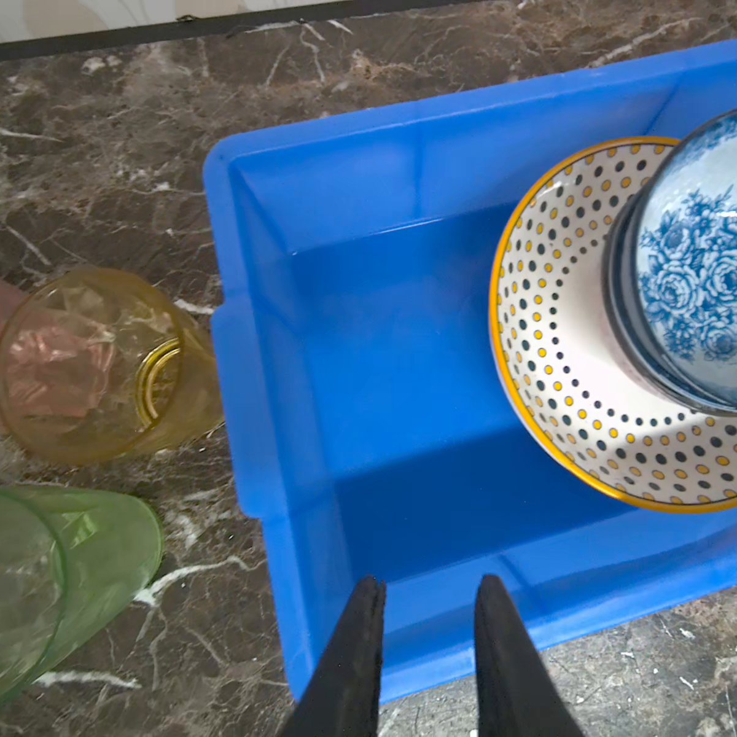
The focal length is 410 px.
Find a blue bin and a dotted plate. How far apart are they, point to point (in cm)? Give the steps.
Blue bin: at (328, 191), depth ≈ 23.6 cm
Dotted plate: at (562, 357), depth ≈ 25.1 cm
Gap across the image ≈ 16.4 cm
Depth gap = 25.1 - 23.6 = 1.5 cm
Distance = √(gap across the image² + depth gap²) = √(16.4² + 1.5²) = 16.5 cm
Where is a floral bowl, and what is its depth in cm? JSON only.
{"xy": [736, 268], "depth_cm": 21.4}
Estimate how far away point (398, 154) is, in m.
0.222
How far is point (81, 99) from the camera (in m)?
0.305
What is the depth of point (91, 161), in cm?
29.7
